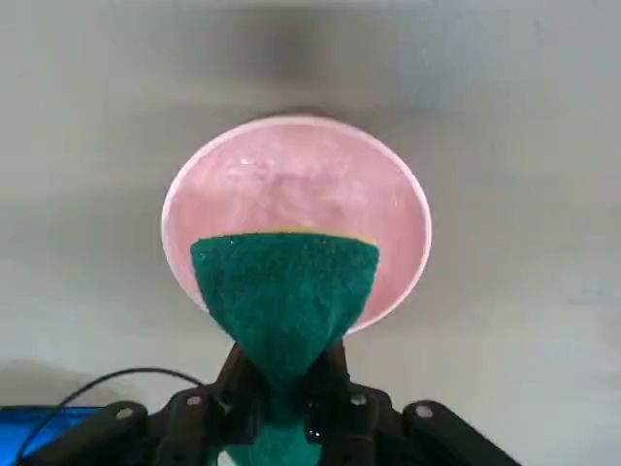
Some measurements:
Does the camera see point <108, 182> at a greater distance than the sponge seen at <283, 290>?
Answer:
Yes.
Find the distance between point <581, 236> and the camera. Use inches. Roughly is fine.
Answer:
10 in.
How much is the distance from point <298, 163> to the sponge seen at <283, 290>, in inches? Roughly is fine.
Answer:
Estimated: 4 in.
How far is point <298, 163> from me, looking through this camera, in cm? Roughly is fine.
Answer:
Maybe 21 cm.
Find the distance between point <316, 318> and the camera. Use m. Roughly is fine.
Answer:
0.12 m from the camera.
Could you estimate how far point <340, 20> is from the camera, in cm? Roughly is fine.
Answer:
Around 18 cm.
